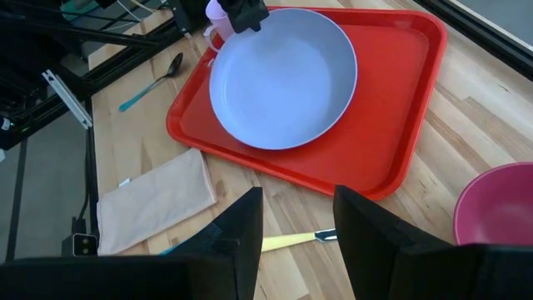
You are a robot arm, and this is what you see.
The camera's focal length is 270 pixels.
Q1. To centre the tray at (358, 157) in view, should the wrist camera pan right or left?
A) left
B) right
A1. B) right

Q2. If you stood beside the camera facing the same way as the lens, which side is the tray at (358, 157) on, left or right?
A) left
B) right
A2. B) right

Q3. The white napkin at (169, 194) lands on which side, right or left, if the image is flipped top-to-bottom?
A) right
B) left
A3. B) left

